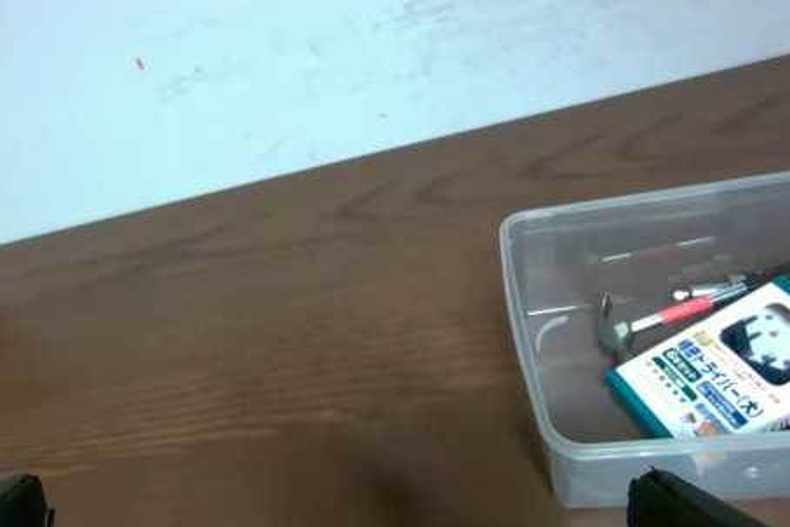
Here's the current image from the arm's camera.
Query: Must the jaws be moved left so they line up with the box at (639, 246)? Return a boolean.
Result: False
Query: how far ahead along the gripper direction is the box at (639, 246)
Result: About 309 mm
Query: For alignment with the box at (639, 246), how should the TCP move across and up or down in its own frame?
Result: Right 206 mm, then down 71 mm
